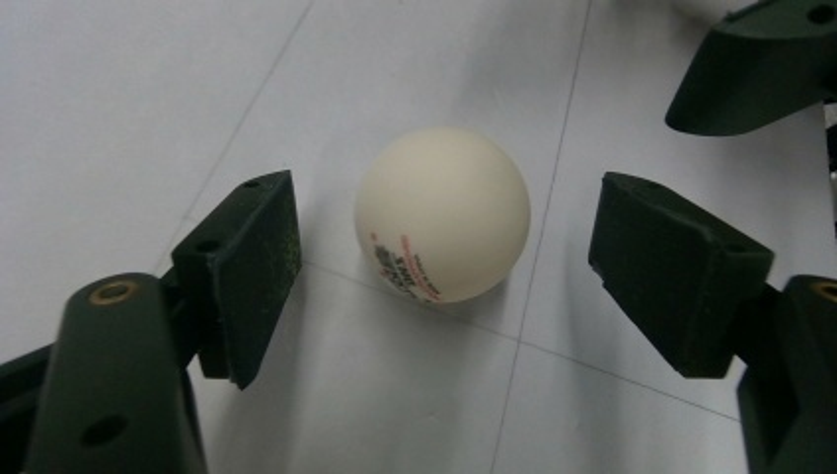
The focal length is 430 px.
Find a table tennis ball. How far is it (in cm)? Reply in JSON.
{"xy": [443, 196], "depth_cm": 8.4}
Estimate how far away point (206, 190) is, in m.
0.11
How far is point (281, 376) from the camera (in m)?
0.10
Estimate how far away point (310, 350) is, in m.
0.10
